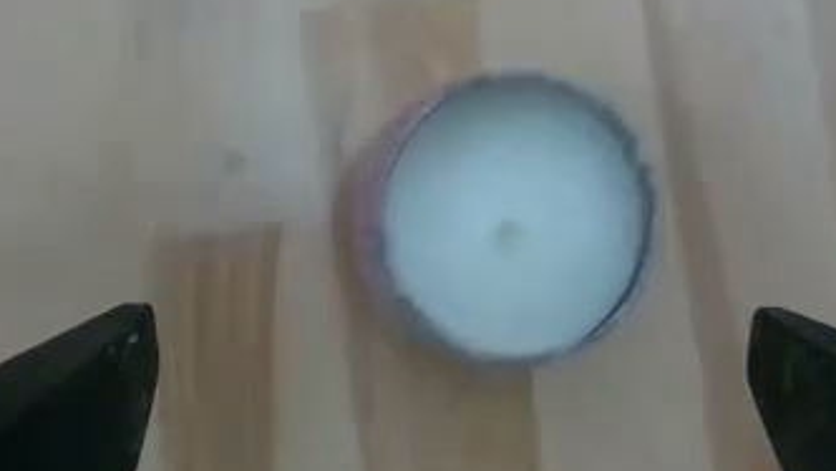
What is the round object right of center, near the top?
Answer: It is a white candle in a round holder.
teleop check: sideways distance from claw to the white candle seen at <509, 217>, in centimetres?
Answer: 1.4 cm to the right
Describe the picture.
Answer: A blurry view from above shows a round white candle on a light wooden surface, with dark gripper fingers at the left and right edges.
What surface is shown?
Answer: A light wooden surface
